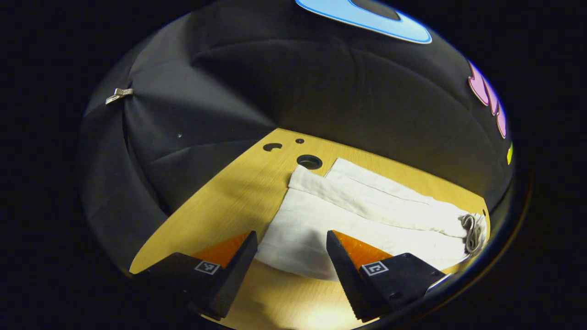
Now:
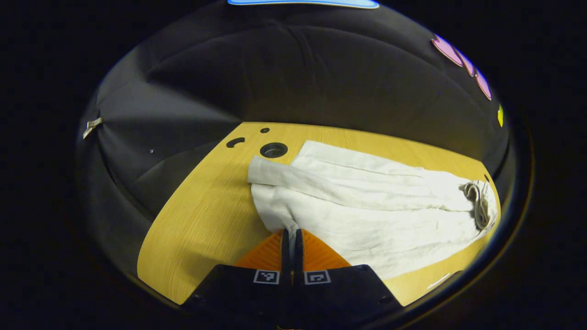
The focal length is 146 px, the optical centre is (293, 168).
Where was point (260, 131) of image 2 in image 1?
[295, 140]
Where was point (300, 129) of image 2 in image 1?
[332, 146]
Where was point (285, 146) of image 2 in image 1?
[320, 160]
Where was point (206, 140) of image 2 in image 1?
[238, 138]
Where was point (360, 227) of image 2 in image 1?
[378, 238]
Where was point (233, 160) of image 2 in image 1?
[270, 163]
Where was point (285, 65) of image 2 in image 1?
[337, 85]
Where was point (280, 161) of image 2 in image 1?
[317, 173]
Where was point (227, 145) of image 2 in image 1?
[264, 147]
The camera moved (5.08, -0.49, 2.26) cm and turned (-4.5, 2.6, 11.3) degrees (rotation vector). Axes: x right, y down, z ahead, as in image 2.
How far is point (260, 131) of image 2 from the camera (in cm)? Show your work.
In image 1: (295, 140)
Lens distortion: too large to triangulate
Depth ≈ 33.5 cm
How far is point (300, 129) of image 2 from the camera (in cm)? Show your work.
In image 1: (332, 146)
Lens distortion: too large to triangulate
Depth ≈ 33.5 cm
